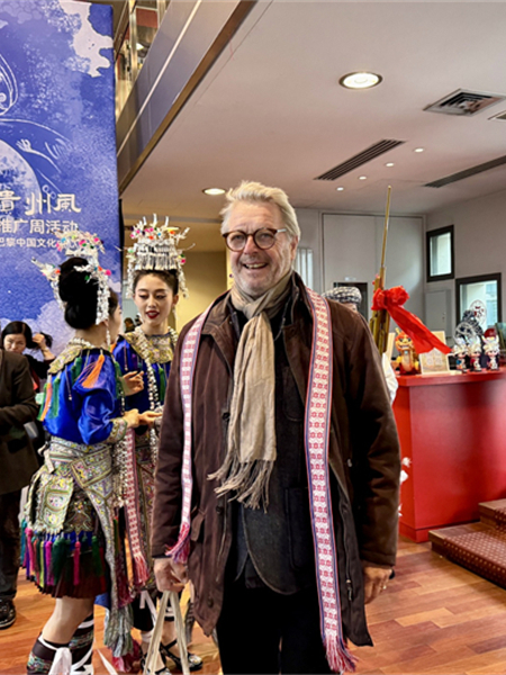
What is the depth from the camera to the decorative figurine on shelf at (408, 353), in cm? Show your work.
Edge pixels: (403, 331), (410, 374)
Actual size across the line of sight ≈ 30.0 cm
Size in the image = √((410 − 403)² + (374 − 331)²) = 44 px
Focal length ≈ 580 px
Depth = focal length × actual size / size in the image = 580 × 30.0 / 44 = 395.5 cm
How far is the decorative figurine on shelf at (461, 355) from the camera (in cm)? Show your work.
Edge pixels: (460, 338), (461, 371)
Actual size across the line of sight ≈ 24.1 cm
Size in the image = √((461 − 460)² + (371 − 338)²) = 33 px
Depth = focal length × actual size / size in the image = 580 × 24.1 / 33 = 423.6 cm
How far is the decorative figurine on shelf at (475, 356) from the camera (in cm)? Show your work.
Edge pixels: (476, 338), (476, 371)
Actual size across the line of sight ≈ 23.3 cm
Size in the image = 371 − 338 = 33 px
Depth = focal length × actual size / size in the image = 580 × 23.3 / 33 = 409.5 cm
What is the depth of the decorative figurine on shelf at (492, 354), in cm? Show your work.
Edge pixels: (490, 336), (492, 370)
Actual size across the line of sight ≈ 24.3 cm
Size in the image = √((492 − 490)² + (370 − 336)²) = 34 px
Depth = focal length × actual size / size in the image = 580 × 24.3 / 34 = 414.5 cm
